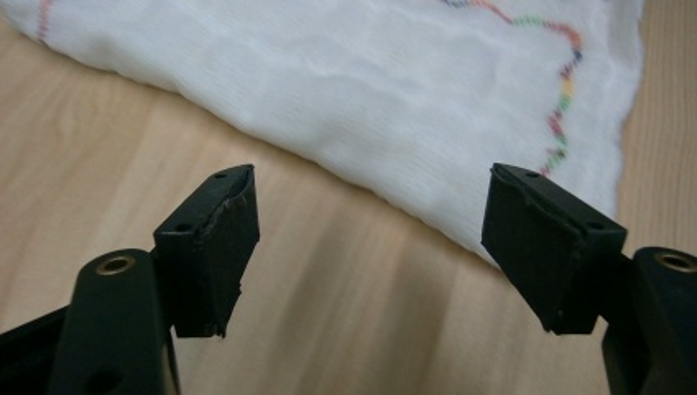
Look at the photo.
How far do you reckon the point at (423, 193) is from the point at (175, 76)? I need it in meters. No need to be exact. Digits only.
0.12
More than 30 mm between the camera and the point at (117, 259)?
Yep.
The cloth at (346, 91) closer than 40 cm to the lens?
Yep.
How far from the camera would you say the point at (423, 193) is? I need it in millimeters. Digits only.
141
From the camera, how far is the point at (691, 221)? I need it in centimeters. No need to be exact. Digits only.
14
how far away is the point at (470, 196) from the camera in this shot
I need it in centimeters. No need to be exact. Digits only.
14
